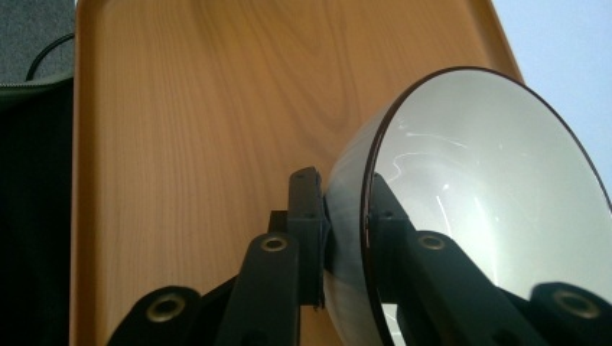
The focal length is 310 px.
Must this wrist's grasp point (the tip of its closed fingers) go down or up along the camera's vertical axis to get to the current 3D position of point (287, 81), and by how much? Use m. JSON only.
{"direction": "up", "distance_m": 0.064}

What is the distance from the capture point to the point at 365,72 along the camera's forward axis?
204 mm

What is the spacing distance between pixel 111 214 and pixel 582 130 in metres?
0.30

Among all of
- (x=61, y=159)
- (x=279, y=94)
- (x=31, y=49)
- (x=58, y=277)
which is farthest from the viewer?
(x=31, y=49)

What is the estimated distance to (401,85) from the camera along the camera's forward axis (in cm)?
20.4

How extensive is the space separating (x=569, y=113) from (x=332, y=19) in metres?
0.18

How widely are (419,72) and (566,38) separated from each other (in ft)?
0.42

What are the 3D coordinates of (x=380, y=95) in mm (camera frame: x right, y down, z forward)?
(48, -49, 200)

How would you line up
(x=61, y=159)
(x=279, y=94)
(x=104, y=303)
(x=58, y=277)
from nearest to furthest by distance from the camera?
(x=104, y=303) → (x=279, y=94) → (x=58, y=277) → (x=61, y=159)

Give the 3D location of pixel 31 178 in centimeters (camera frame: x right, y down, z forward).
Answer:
(-20.6, 0.4, 23.3)

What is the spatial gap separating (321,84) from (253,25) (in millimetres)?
61

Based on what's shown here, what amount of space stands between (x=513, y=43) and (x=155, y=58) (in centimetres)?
24.8

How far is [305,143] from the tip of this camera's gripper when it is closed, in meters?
0.08

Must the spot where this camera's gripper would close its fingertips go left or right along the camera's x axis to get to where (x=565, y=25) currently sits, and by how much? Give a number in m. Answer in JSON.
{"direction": "right", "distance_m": 0.191}

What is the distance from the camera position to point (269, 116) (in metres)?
0.19

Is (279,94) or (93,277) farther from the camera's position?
(279,94)

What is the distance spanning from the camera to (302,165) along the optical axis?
181 mm

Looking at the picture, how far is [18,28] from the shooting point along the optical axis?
2.759ft

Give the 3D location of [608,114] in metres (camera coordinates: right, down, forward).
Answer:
(0.214, -0.041, 0.220)

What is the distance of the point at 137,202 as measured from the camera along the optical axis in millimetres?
166

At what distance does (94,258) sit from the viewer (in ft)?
0.51

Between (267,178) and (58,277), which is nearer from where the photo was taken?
(267,178)

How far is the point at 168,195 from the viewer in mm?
169

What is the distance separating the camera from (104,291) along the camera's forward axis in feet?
0.50

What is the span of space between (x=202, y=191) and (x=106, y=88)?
3.36 inches

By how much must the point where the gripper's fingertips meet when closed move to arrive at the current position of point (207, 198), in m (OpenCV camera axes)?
(-0.062, 0.007, 0.058)

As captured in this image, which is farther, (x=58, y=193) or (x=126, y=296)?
(x=58, y=193)
